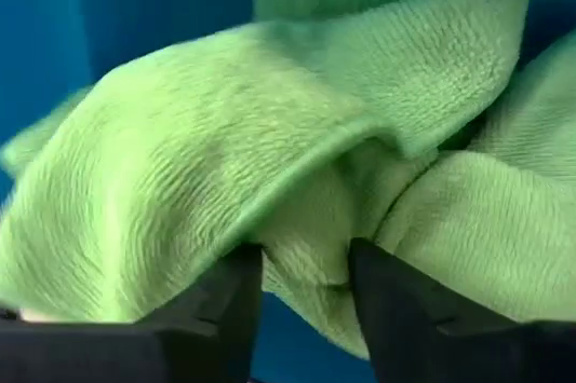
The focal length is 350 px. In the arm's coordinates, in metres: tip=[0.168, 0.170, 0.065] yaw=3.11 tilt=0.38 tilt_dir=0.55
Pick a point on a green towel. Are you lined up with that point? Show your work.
Green towel: at (286, 160)
Going straight down, the gripper lands at: (310, 255)
Gap right in the picture ≈ -0.006 m
Gap up in the picture ≈ 0.035 m
Picture right, in the arm's axes = (cos(yaw), sin(yaw)) = (cos(3.11), sin(3.11)) = (-1.000, 0.032)
Picture up, in the arm's axes = (-sin(yaw), cos(yaw)) = (-0.032, -1.000)
Move = gap right · picture right + gap up · picture up = -0.006 · (-1.000, 0.032) + 0.035 · (-0.032, -1.000) = (0.005, -0.035) m
New position = tip + move = (0.168, 0.170) + (0.005, -0.035) = (0.173, 0.135) m
Length of the move = √(0.005² + (-0.035)²) = 0.035 m
Lined up (within 0.02 m)? 0.035 ≥ 0.02, so no
